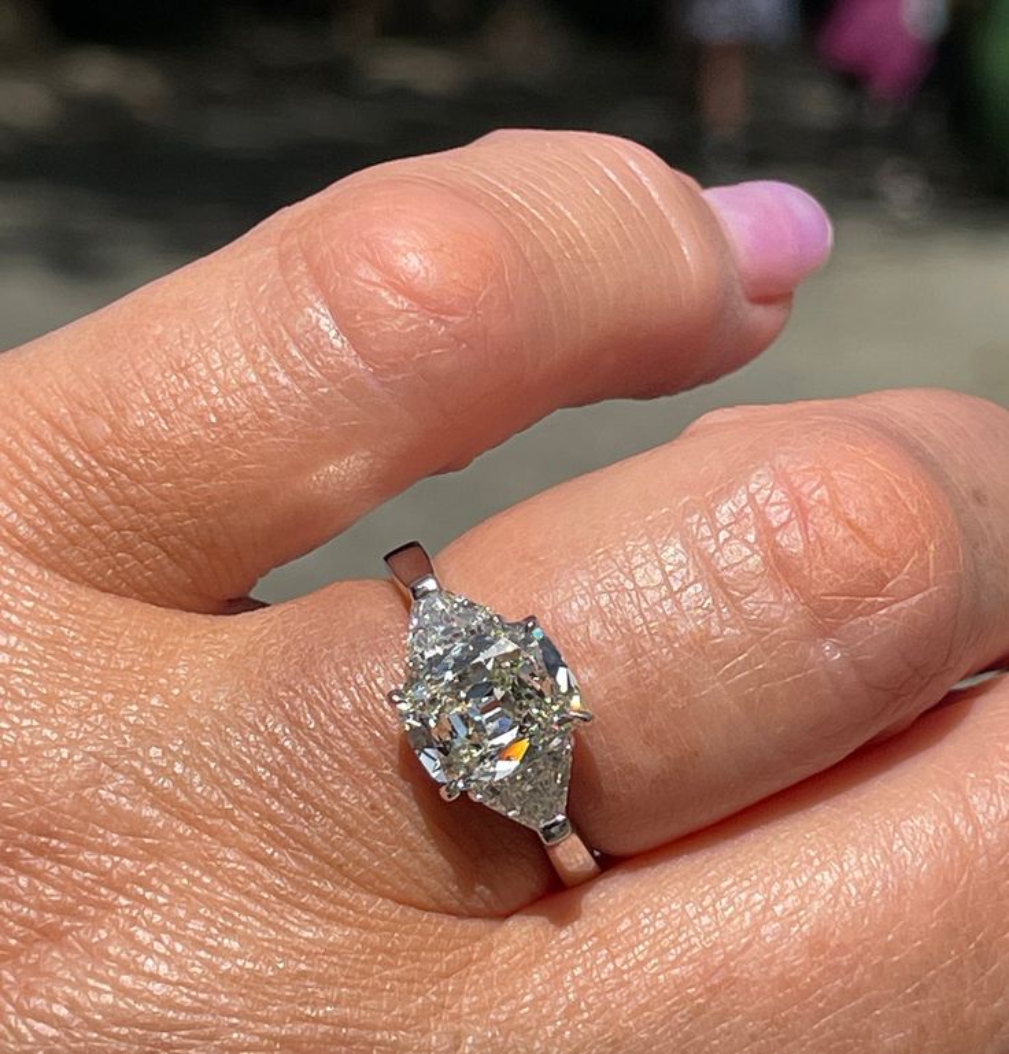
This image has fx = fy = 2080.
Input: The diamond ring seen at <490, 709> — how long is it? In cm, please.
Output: About 2.0 cm
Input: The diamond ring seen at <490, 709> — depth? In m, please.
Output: About 0.110 m
